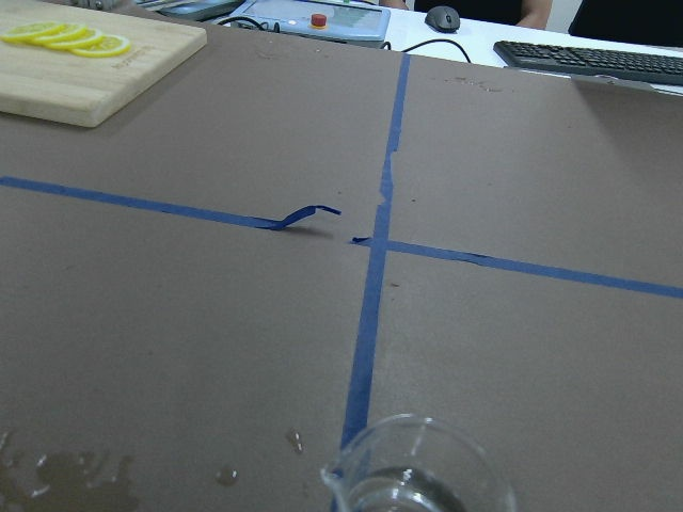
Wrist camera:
Q1. What's the range from the camera to the point at column 104, row 260? Round it. Tell me briefly.
A1. Looks like 11 inches.

Q2. How far is the point at column 280, row 297 beyond the point at column 85, row 429 as seen from the camera? Round it. Tell me briefly.
A2. By about 3 inches.

Q3. How far does the point at column 263, row 466 sit from the point at column 14, row 468? Round it. Tell me briefly.
A3. Approximately 4 inches.

Q4. Work out which of the point at column 446, row 38 and the point at column 64, row 313 is closer to the camera. Answer in a sentence.
A4. The point at column 64, row 313 is closer to the camera.

